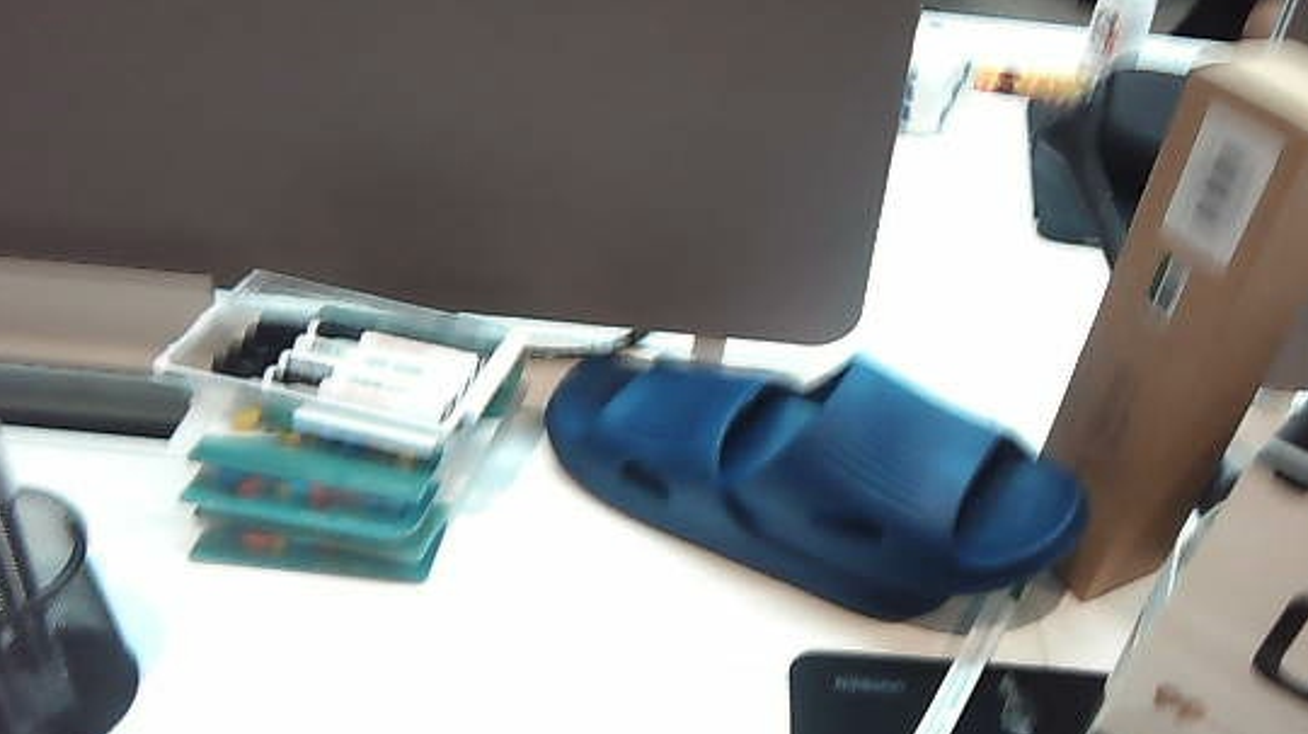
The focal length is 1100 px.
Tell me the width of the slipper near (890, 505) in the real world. My estimate is 12.9 centimetres.
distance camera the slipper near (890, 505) It's 56.3 centimetres away.
